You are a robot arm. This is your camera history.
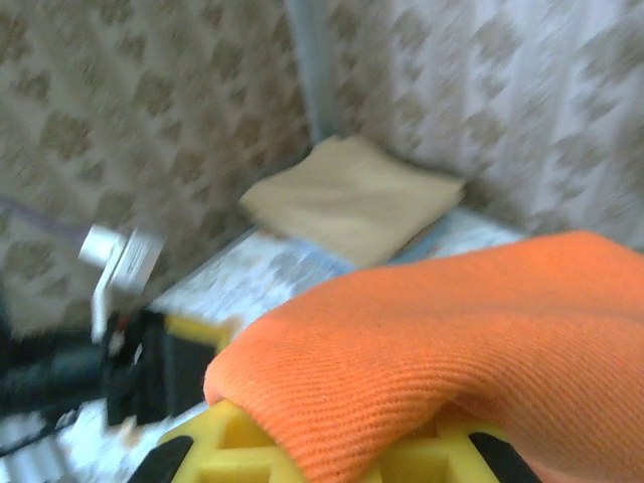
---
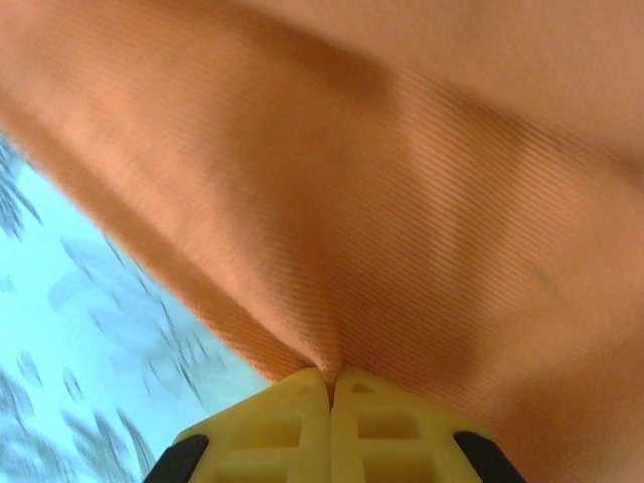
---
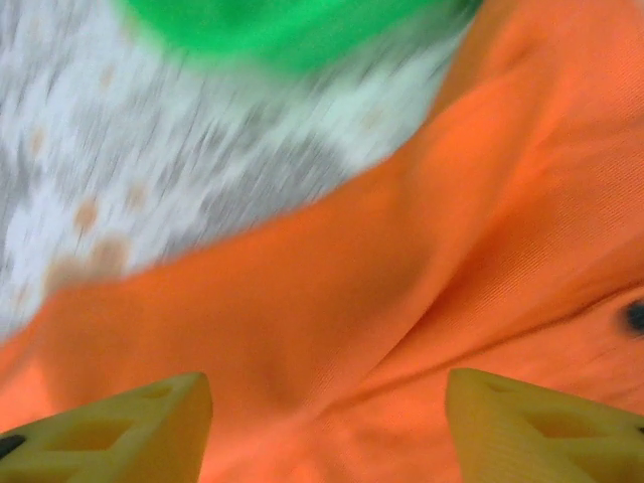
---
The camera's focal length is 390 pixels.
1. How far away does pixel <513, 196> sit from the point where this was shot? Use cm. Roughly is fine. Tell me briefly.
21 centimetres, roughly.
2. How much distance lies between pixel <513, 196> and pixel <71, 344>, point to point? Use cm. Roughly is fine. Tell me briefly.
approx 31 centimetres
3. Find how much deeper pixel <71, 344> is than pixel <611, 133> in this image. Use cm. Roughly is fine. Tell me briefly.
It's 8 centimetres deeper.
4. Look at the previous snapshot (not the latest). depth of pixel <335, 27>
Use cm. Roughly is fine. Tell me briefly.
8 centimetres from the camera.
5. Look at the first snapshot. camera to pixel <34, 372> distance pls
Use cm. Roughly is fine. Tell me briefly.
Maybe 25 centimetres.
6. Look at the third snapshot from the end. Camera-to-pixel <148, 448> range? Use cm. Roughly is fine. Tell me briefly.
Roughly 51 centimetres.
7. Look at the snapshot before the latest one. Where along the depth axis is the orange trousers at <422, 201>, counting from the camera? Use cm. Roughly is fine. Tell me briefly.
That's 8 centimetres.
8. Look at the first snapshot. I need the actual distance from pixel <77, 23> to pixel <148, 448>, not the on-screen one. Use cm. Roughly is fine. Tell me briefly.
My estimate is 56 centimetres.
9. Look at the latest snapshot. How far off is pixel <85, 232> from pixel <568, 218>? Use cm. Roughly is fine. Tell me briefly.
It comes to 32 centimetres.
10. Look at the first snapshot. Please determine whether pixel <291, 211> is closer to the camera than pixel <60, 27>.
no
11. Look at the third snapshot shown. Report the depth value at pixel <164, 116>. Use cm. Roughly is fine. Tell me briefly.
The camera is 28 centimetres from pixel <164, 116>.
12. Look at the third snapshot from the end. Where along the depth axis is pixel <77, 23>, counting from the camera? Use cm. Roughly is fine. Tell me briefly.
Somewhere near 50 centimetres.
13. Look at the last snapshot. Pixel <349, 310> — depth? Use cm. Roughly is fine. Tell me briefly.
The camera is 23 centimetres from pixel <349, 310>.
